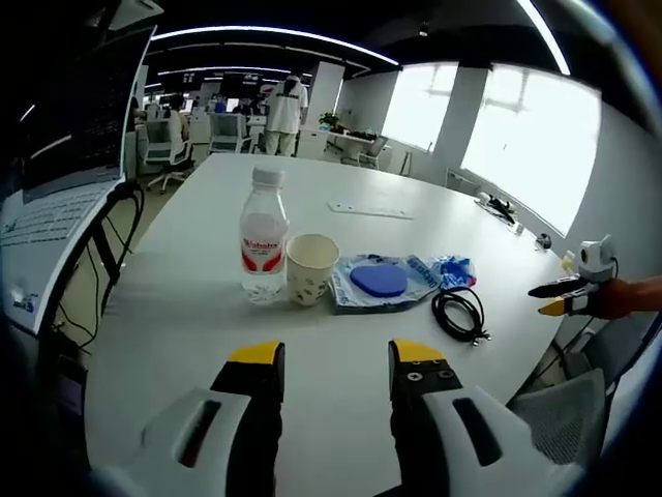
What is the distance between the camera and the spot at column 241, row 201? Approximately 0.51 metres.
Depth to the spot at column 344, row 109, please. Approximately 5.57 metres.
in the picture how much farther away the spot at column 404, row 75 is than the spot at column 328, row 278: Approximately 3.12 metres.
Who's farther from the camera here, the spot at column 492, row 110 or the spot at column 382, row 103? The spot at column 382, row 103.
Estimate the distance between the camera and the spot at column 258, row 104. Approximately 2.71 metres.
